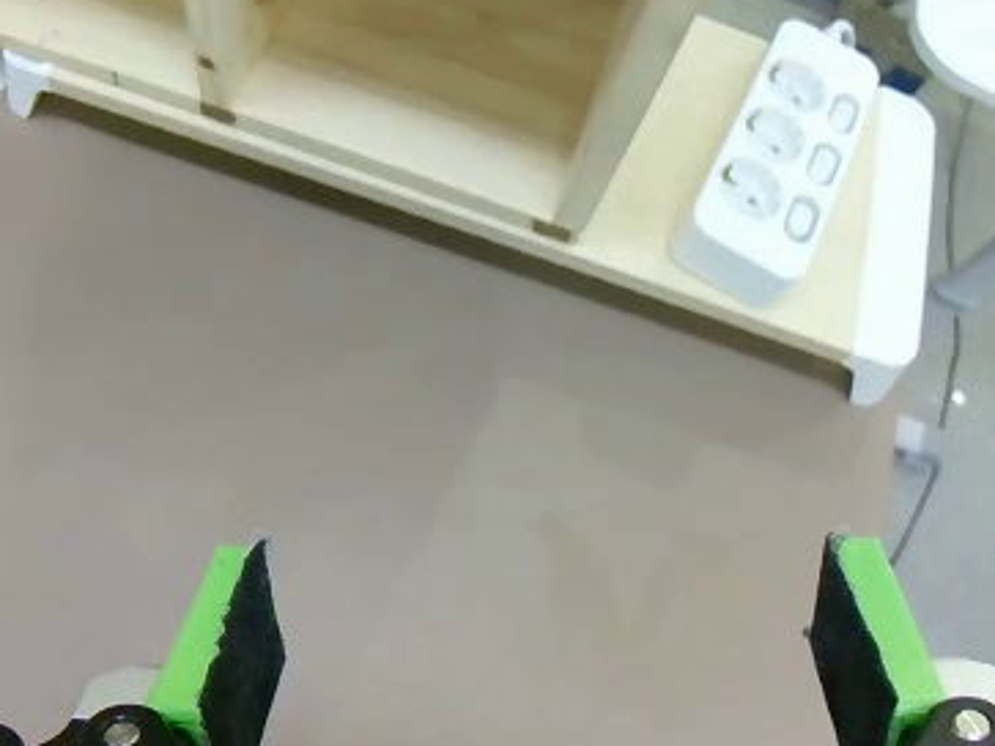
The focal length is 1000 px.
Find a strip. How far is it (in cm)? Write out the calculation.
Position in the image: (771, 163)
Endpoints: (728, 132), (840, 184)
Span in pixels = √((840 - 728)² + (184 - 132)²) = 123 px
True span ≈ 6.9 cm
Depth = focal length · true span / span in pixels = 1000 · 6.9 / 123 = 56.1 cm
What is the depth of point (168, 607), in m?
0.463
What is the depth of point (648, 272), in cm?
52.9
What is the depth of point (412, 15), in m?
0.548
